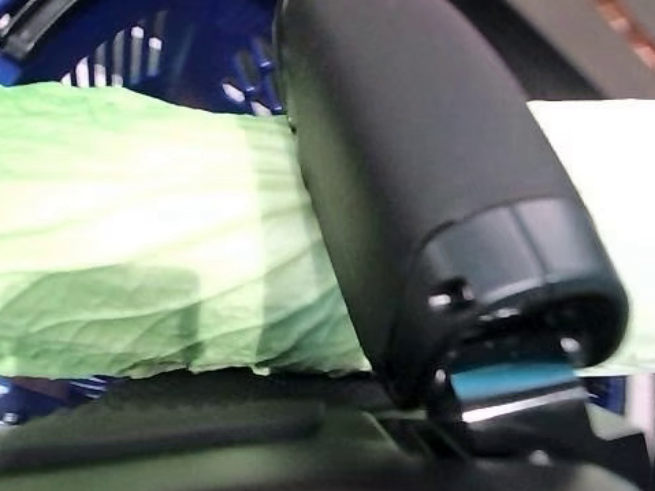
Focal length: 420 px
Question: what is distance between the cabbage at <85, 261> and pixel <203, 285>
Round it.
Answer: 0.03 metres

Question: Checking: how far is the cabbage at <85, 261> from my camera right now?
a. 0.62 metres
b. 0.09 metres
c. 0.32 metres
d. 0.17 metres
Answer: b.

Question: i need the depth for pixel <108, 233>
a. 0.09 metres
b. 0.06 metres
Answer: a.

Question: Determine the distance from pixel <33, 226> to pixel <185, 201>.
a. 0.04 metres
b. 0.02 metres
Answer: a.

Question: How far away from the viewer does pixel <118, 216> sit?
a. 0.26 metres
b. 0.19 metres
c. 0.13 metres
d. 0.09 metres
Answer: d.

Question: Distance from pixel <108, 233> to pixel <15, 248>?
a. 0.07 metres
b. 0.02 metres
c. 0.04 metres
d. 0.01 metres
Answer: b.

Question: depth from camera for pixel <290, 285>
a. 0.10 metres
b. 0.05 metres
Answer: a.

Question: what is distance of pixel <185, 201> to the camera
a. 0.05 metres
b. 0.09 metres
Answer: b.

